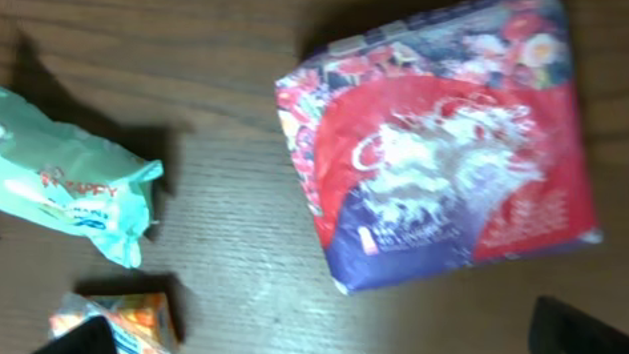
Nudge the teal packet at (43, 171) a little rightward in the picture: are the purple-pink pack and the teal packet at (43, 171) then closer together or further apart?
closer together
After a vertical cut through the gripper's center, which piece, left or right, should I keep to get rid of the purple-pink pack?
left
